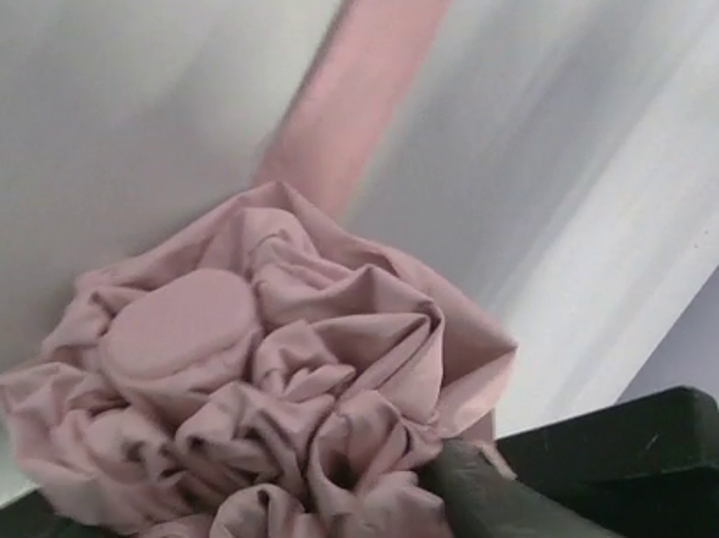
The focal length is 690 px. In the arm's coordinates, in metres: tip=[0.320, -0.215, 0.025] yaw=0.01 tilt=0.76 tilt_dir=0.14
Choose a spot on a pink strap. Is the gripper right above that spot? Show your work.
Pink strap: pixel (387, 25)
Where the gripper would land: (207, 374)
Error right in the image ≈ 0.053 m
Error up in the image ≈ 0.066 m
Image right, in the arm's axes = (cos(yaw), sin(yaw)) = (cos(0.01), sin(0.01)) = (1.000, 0.010)
Image up, in the arm's axes = (-sin(yaw), cos(yaw)) = (-0.010, 1.000)
Move = error right × image right + error up × image up = 0.053 × (1.000, 0.010) + 0.066 × (-0.010, 1.000) = (0.052, 0.067) m
Goal = tip + move = (0.320, -0.215) + (0.052, 0.067) = (0.372, -0.148) m
Length of the move = √(0.052² + 0.067²) = 0.085 m
Lined up (within 0.02 m)? 0.085 ≥ 0.02, so no
